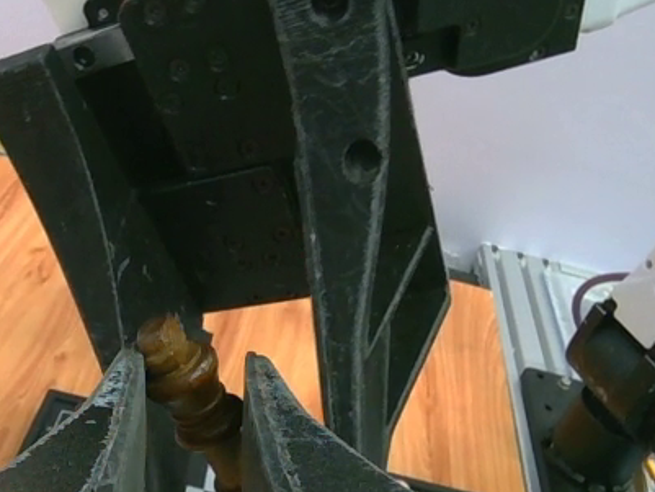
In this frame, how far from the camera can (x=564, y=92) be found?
75.8cm

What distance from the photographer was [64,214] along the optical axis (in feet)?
0.548

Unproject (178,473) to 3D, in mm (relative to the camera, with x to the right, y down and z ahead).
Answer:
(-38, 58, 174)

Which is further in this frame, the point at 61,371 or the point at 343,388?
the point at 61,371

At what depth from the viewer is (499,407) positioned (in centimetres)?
62.6

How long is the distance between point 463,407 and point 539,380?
89mm

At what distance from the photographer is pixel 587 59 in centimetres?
73.8

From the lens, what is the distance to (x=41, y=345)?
527mm

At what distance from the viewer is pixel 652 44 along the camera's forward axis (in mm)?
729

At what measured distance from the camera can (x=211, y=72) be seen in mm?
169

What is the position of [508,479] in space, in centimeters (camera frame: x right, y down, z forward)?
(13.6, 17.9, 56.0)

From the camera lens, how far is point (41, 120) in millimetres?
160

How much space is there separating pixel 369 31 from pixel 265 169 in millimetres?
52

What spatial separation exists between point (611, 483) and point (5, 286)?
0.507m

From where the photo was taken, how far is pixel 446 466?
55.1 cm

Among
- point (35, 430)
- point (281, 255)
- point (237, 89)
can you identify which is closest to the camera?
point (237, 89)

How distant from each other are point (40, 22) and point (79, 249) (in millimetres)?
675

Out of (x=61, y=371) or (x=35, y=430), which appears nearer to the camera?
(x=35, y=430)

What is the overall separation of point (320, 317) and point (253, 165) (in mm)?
52

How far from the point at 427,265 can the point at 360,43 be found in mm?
70

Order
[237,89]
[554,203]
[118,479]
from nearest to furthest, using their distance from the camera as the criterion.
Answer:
1. [118,479]
2. [237,89]
3. [554,203]

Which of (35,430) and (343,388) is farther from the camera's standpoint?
(35,430)

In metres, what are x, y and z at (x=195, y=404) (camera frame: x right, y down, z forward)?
(-0.026, 0.031, 0.134)
